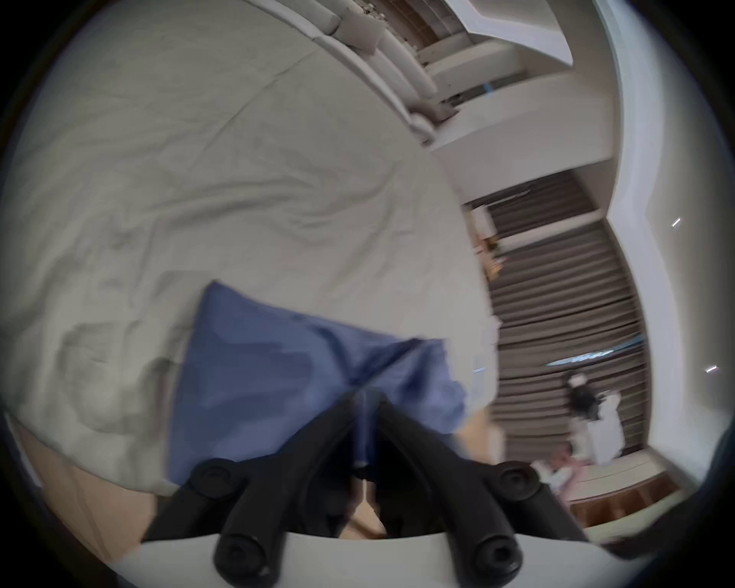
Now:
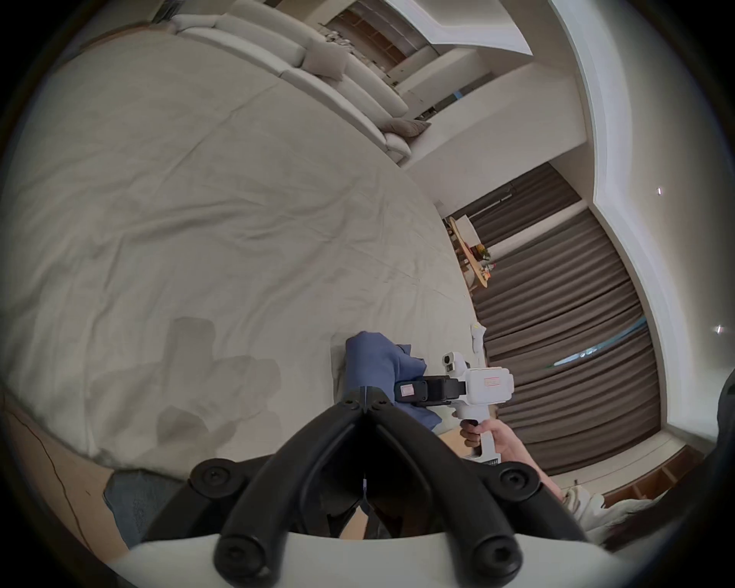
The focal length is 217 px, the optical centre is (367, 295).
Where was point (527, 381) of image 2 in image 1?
[519, 375]
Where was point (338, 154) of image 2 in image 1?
[379, 135]
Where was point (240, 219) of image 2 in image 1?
[295, 203]
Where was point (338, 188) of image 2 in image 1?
[382, 173]
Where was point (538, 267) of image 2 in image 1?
[544, 267]
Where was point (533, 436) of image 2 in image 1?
[519, 430]
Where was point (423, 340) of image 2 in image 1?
[452, 335]
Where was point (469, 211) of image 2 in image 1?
[485, 201]
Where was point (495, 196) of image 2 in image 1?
[511, 190]
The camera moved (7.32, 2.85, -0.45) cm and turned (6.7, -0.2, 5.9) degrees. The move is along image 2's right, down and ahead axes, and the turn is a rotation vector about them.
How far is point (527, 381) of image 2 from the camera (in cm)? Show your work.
In image 1: (519, 375)
Lens distortion: too large to triangulate
Depth ≈ 216.9 cm
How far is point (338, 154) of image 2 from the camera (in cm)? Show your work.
In image 1: (379, 135)
Lens distortion: too large to triangulate
Depth ≈ 52.3 cm
